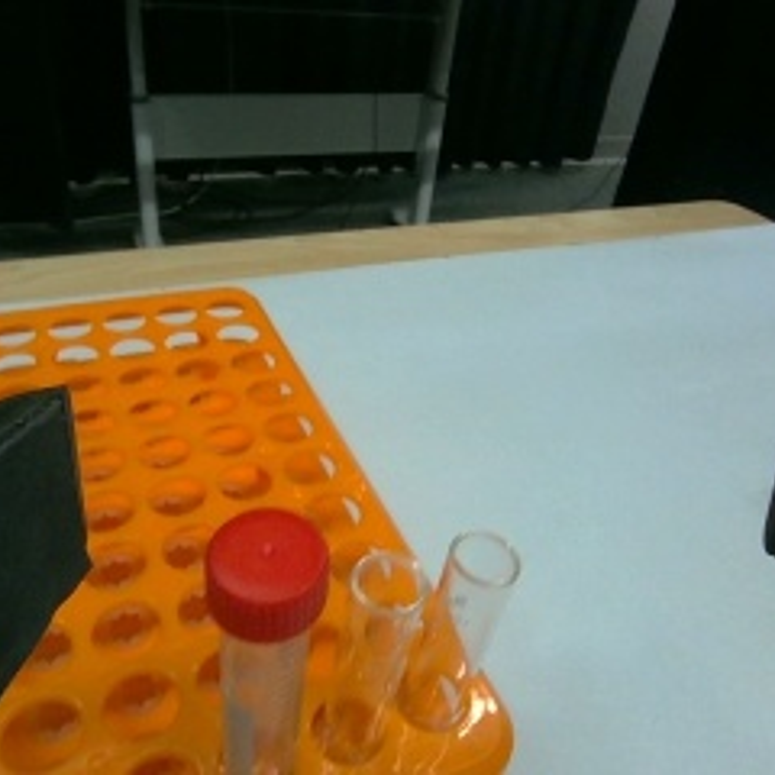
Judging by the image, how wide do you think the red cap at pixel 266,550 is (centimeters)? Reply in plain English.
It measures about 1.9cm.
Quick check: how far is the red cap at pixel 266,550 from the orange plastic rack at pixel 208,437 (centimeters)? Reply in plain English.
Just about 14.3cm.
